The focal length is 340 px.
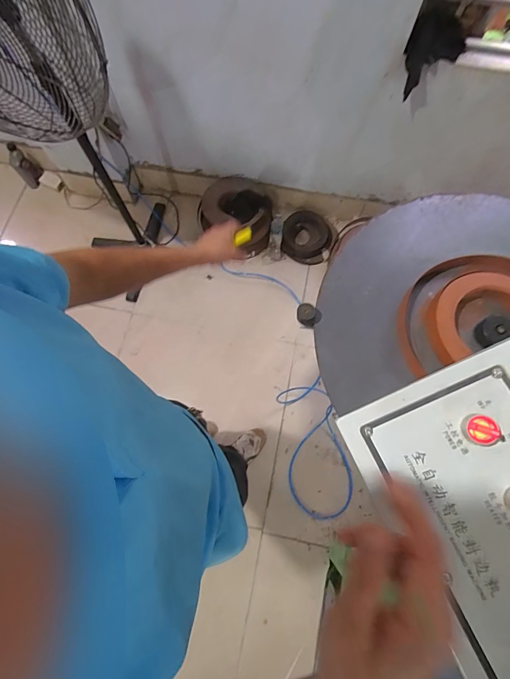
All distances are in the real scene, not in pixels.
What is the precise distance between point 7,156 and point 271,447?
2.071 metres

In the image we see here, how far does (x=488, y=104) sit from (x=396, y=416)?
136.1 cm

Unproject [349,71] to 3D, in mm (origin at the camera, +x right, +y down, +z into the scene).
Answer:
(331, -943, 1201)

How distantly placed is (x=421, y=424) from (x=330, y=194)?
5.211 feet

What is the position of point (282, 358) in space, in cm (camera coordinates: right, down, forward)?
(13.1, 8.8, 160.7)

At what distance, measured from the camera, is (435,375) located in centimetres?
34.9

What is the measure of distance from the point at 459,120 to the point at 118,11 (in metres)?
1.281

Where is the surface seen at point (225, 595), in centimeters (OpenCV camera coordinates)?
(-11.2, 99.1, 131.8)

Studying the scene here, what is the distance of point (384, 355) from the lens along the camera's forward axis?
28.39 inches

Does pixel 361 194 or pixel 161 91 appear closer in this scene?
pixel 161 91

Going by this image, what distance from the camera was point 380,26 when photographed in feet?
3.437

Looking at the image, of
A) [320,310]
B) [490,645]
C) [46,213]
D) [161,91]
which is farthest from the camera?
[46,213]

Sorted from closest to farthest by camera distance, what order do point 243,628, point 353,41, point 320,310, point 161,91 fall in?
point 320,310, point 353,41, point 243,628, point 161,91

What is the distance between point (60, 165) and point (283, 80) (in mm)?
1198

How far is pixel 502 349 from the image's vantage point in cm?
33.7

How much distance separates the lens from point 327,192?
1690mm

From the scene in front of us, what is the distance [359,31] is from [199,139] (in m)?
0.788

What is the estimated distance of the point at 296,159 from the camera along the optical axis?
1575mm

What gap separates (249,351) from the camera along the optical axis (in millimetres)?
1632

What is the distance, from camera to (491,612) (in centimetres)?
29.7

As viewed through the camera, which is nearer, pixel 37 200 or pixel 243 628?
pixel 243 628

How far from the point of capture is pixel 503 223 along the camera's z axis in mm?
800

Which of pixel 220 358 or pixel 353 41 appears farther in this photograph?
pixel 220 358
